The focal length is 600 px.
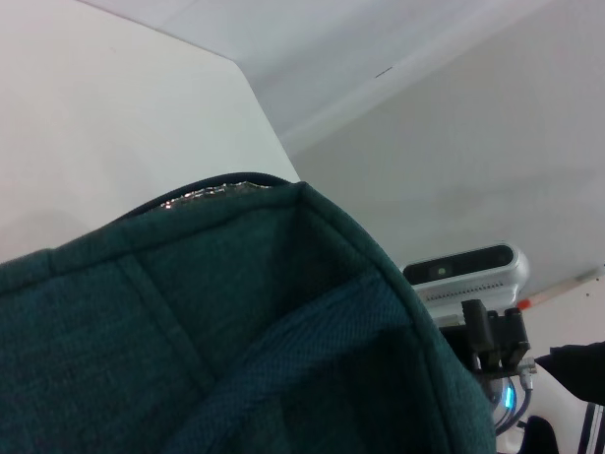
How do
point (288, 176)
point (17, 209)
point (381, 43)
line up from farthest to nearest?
1. point (381, 43)
2. point (288, 176)
3. point (17, 209)

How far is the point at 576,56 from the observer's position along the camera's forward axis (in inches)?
53.05

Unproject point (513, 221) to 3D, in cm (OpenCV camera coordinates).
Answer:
(53.8, -1.5, 154.4)

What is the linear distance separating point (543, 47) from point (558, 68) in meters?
0.059

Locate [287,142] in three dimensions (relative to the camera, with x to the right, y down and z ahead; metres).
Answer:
(-0.035, -0.200, 1.412)

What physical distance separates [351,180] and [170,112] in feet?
3.276

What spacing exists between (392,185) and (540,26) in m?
0.490

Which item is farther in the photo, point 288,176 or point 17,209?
point 288,176

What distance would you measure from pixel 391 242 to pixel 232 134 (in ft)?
3.172

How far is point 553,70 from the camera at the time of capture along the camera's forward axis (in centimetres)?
136.7

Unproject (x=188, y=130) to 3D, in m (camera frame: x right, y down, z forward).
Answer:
(-0.115, -0.098, 0.607)

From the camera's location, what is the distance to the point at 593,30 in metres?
1.320

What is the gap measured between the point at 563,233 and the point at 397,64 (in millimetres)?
666

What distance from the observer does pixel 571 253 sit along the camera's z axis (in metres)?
1.563

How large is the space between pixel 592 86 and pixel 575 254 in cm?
43.6

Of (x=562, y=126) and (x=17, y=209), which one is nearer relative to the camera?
(x=17, y=209)

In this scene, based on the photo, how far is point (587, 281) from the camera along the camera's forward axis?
1.622 m

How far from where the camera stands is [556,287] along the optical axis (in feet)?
5.472

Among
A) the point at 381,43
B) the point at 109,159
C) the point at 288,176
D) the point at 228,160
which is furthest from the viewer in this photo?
the point at 381,43

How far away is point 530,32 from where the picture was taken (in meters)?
1.339

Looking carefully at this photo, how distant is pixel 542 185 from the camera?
1.491 metres

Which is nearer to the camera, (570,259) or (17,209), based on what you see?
(17,209)

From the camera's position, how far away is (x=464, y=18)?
1.133 m
